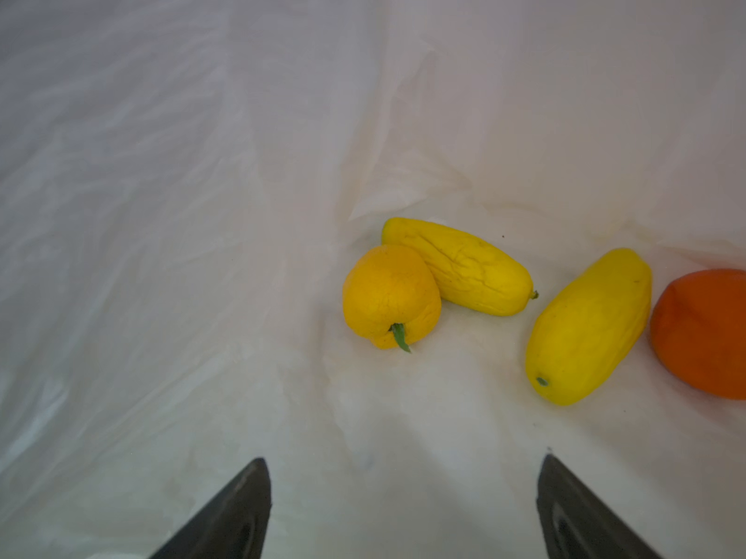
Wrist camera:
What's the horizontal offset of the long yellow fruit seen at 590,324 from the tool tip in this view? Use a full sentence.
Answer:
I need to move sideways to line up with the long yellow fruit seen at 590,324, and the move is 117 millimetres to the right.
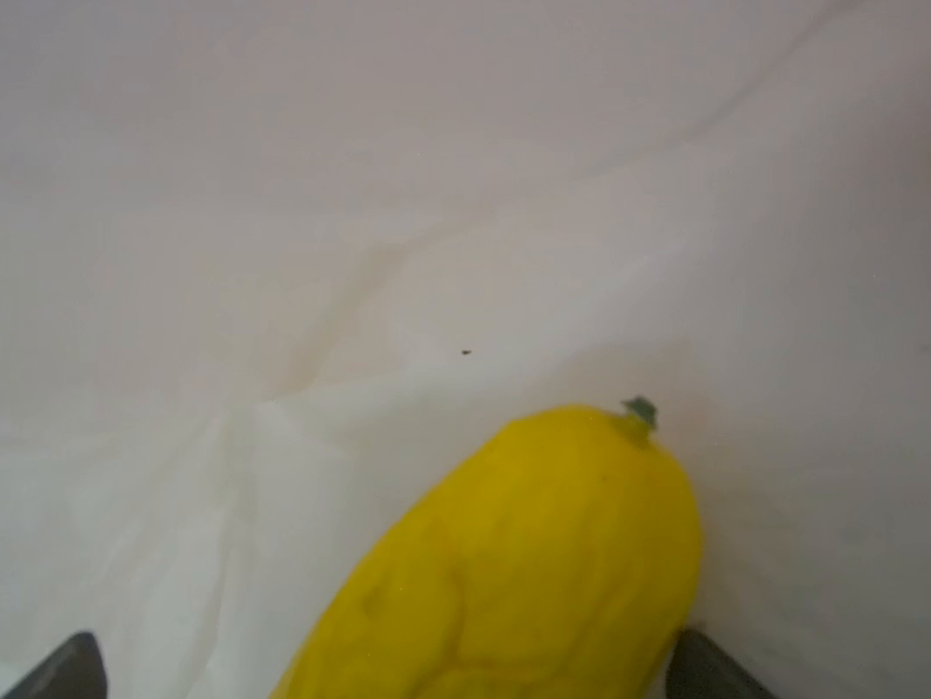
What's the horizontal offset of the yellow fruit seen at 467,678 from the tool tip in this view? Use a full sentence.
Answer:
I need to move sideways to line up with the yellow fruit seen at 467,678, and the move is 13 millimetres to the right.
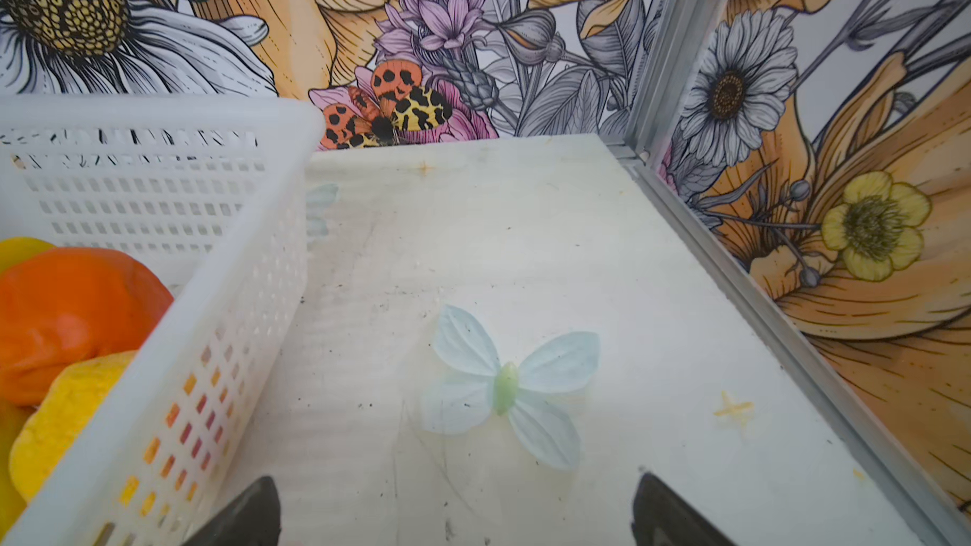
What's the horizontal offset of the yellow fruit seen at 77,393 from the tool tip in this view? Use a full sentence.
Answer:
I need to move sideways to line up with the yellow fruit seen at 77,393, and the move is 148 millimetres to the left.
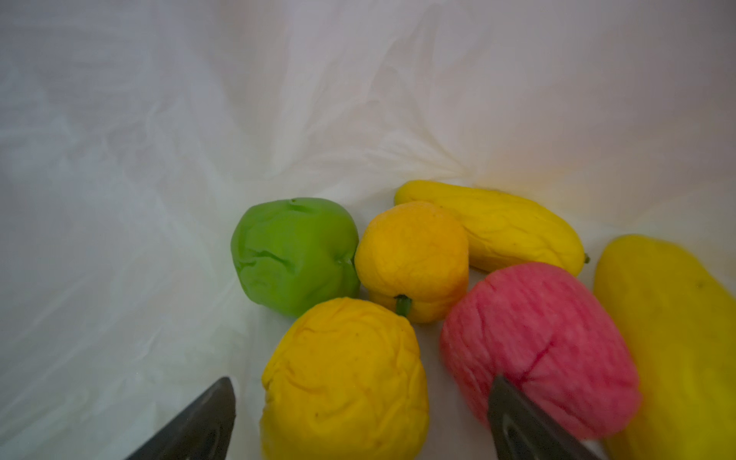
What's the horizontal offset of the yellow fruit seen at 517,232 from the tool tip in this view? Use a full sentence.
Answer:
I need to move sideways to line up with the yellow fruit seen at 517,232, and the move is 95 millimetres to the right.
